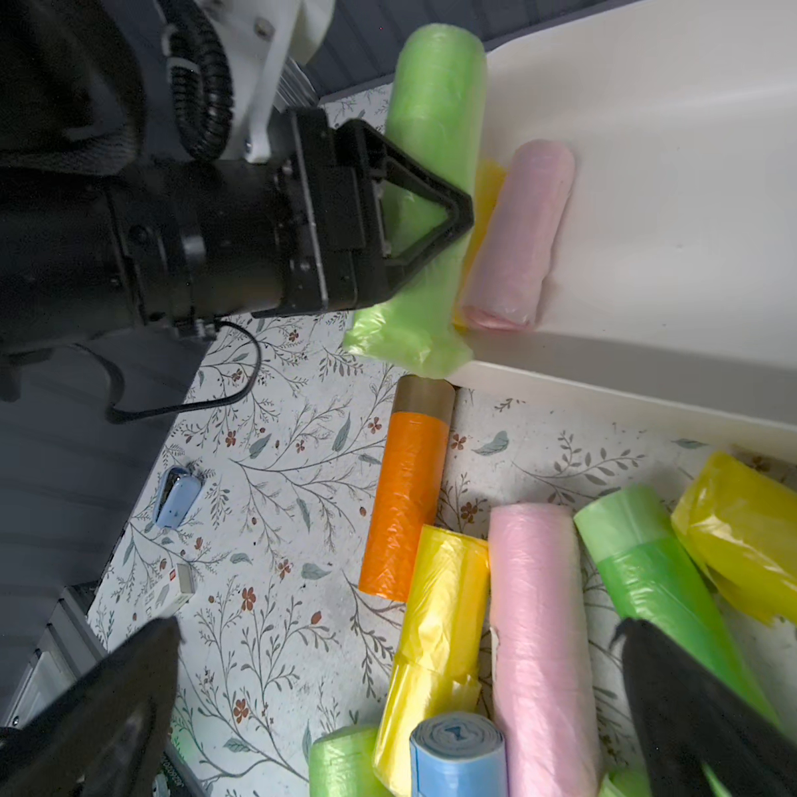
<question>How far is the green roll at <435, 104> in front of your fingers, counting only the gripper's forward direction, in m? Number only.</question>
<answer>0.183</answer>
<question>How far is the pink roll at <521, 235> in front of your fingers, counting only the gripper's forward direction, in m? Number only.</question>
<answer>0.268</answer>
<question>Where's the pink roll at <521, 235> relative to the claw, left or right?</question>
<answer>right</answer>
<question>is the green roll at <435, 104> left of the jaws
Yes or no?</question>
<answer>no</answer>
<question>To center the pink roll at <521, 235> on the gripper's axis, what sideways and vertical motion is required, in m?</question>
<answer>right by 0.081, up by 0.038</answer>
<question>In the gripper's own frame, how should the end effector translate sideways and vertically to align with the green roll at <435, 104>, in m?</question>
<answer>right by 0.013, up by 0.106</answer>
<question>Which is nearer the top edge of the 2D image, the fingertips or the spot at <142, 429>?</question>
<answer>the spot at <142, 429></answer>
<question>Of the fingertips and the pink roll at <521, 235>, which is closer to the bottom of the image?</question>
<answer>the fingertips</answer>
